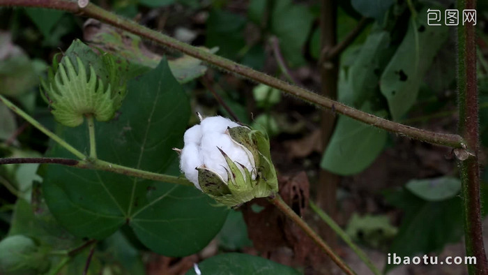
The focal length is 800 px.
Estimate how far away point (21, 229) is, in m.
0.606
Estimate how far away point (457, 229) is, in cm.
69.9
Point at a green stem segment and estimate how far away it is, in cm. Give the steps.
Pixel: (92, 137)
Endpoints: (90, 115), (94, 158)
Span in the image = sqrt((94 - 90)^2 + (158 - 115)^2) = 43 px
Actual span: about 2.5 cm
Depth = focal length * actual span / span in the image = 800 * 2.5 / 43 = 46.5 cm
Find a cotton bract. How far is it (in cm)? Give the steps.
Pixel: (228, 161)
Endpoints: (184, 135), (277, 190)
Span in the image = sqrt((277 - 184)^2 + (190 - 135)^2) = 108 px
Actual span: about 5.5 cm
Depth = focal length * actual span / span in the image = 800 * 5.5 / 108 = 40.7 cm
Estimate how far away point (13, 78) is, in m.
0.814
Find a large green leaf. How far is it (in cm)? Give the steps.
Pixel: (130, 195)
Endpoints: (137, 236), (139, 77)
Span in the image = sqrt((139 - 137)^2 + (236 - 77)^2) = 159 px
Actual span: about 10.3 cm
Depth = focal length * actual span / span in the image = 800 * 10.3 / 159 = 51.8 cm
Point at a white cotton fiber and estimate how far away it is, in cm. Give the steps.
Pixel: (209, 150)
Endpoints: (180, 158), (233, 142)
Span in the image = sqrt((233 - 180)^2 + (158 - 142)^2) = 55 px
Actual span: about 2.8 cm
Depth = focal length * actual span / span in the image = 800 * 2.8 / 55 = 40.7 cm
